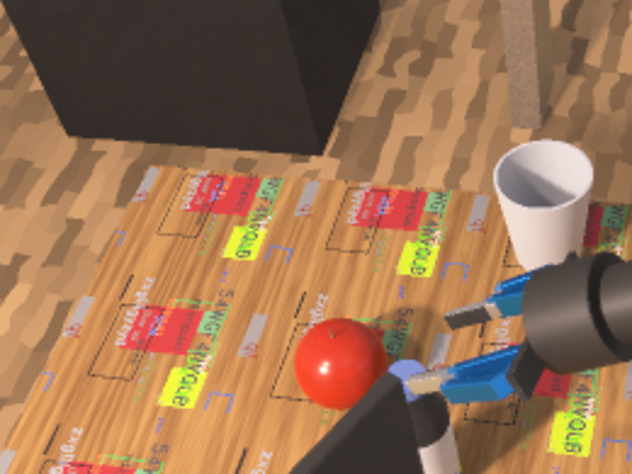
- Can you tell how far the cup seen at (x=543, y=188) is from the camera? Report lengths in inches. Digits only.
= 44.2
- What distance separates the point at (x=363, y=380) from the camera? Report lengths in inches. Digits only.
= 39.7
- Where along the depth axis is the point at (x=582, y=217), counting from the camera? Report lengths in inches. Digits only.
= 41.9
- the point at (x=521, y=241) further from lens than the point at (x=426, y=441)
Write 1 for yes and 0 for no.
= 1
